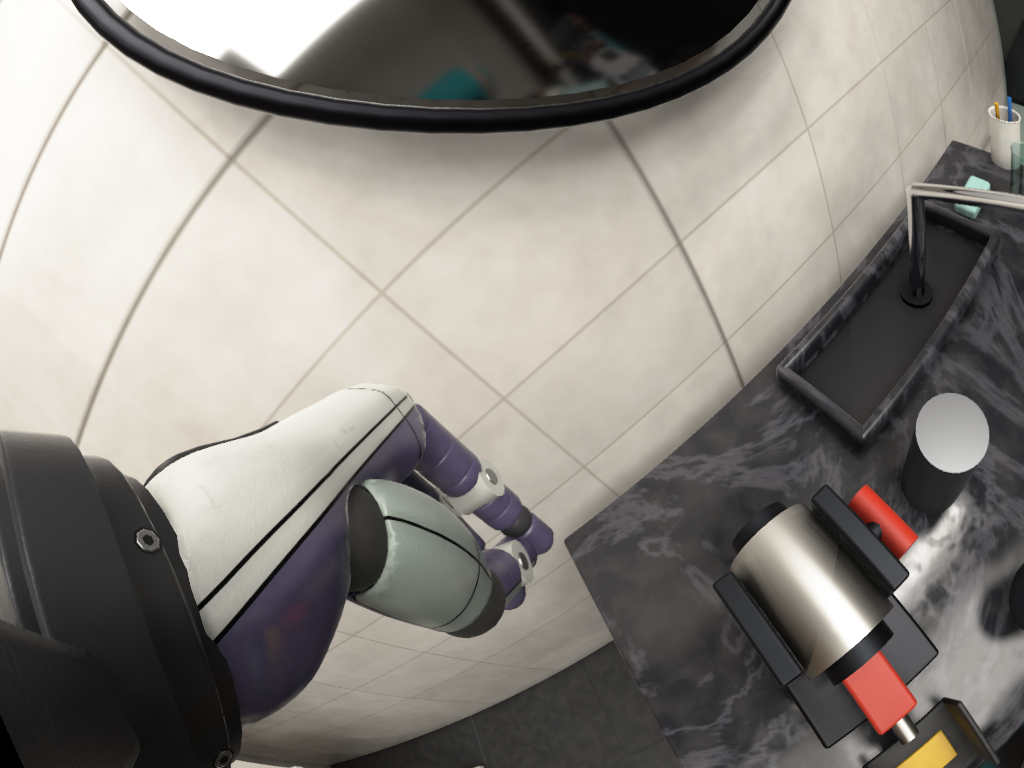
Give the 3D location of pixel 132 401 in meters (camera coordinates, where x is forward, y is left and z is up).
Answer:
(0.402, 0.482, -0.022)

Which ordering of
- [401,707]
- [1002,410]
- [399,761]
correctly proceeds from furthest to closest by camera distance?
1. [399,761]
2. [401,707]
3. [1002,410]

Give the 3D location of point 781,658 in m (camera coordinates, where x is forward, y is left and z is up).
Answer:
(0.252, -0.216, -0.220)

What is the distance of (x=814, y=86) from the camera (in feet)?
1.47

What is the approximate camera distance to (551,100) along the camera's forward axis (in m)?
0.39

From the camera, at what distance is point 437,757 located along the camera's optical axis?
1.33 m

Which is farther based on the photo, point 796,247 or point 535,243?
point 796,247

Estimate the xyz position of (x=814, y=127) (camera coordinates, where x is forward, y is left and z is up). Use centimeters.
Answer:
(48.9, -48.4, 41.0)

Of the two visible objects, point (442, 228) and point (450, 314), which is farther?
point (450, 314)

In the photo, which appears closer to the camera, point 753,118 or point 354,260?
point 354,260

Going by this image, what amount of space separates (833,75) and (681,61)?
1.330 feet

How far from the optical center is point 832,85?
1.484 ft

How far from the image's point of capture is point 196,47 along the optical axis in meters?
0.21

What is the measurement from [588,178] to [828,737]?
682 millimetres

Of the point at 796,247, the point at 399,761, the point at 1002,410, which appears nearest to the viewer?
the point at 1002,410

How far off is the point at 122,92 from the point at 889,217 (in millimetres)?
1294

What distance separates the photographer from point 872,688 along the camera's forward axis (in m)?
0.24

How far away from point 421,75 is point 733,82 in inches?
16.33

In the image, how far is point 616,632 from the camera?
1.701ft

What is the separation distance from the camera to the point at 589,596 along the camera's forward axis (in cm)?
100.9

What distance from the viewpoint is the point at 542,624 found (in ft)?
3.35

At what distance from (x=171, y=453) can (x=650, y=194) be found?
715 mm

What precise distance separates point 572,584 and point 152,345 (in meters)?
0.94
